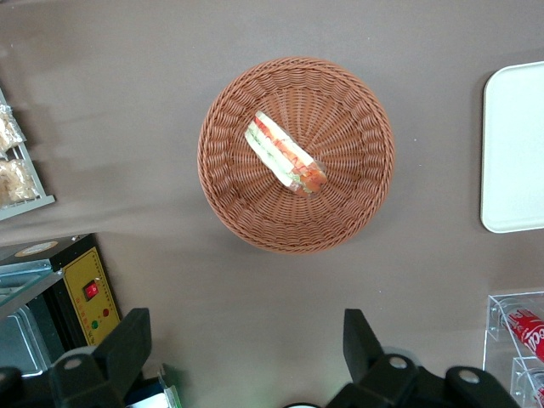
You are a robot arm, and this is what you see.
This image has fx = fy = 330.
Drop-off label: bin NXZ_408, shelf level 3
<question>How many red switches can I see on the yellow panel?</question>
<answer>Just one</answer>
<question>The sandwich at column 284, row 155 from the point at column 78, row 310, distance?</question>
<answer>~40.5 cm</answer>
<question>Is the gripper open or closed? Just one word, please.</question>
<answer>Open</answer>
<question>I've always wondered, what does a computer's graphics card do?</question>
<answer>It handles the work of drawing images and video for the screen.</answer>
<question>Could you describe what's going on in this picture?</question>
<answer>A wrapped sandwich rests in a round woven basket on a grey surface. Around it are a pale tray, clear holders with red-labelled bottles, some bagged food on a rack, and a black machine with a yellow front. Dark gripper parts show along the bottom edge.</answer>
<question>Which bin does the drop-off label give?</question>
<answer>Bin NXZ_408</answer>
